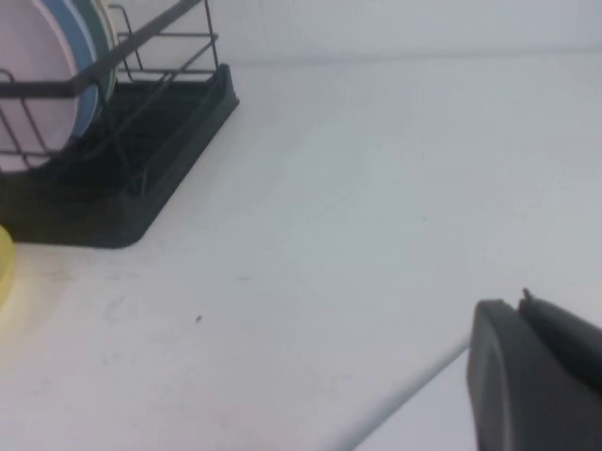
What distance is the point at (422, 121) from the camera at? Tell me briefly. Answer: In camera coordinates, the point at (422, 121) has a depth of 55.8 centimeters.
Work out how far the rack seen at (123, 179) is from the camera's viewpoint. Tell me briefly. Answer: From the lens, the rack seen at (123, 179) is about 43.0 centimeters away.
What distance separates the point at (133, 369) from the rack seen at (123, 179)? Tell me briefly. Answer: As the crow flies, the point at (133, 369) to the rack seen at (123, 179) is 16.8 centimeters.
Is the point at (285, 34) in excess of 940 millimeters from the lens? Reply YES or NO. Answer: NO
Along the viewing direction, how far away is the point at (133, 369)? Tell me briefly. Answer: Along the camera's viewing axis, the point at (133, 369) is 31.5 centimeters out.
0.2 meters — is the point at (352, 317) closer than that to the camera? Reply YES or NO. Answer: NO
